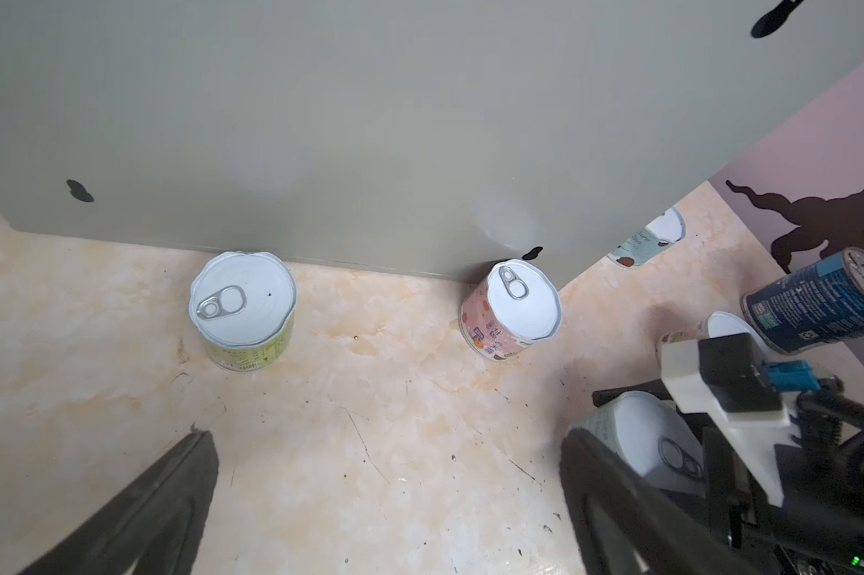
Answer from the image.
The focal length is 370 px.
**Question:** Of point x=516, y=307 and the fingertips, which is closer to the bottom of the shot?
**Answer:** the fingertips

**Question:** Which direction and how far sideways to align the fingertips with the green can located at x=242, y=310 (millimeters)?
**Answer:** left 100

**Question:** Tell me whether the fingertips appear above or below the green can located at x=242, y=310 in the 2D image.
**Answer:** below

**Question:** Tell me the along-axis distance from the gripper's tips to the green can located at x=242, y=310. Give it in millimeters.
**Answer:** 157

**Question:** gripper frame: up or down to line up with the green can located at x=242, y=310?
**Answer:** down

